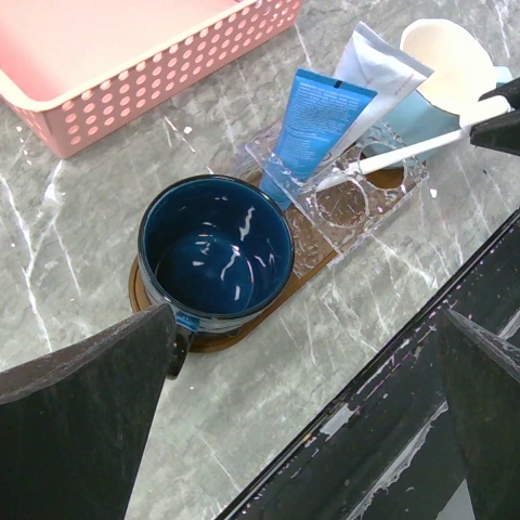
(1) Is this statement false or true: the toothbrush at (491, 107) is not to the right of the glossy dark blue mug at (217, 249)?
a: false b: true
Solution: a: false
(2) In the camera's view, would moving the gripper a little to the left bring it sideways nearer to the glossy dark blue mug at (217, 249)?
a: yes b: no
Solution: a: yes
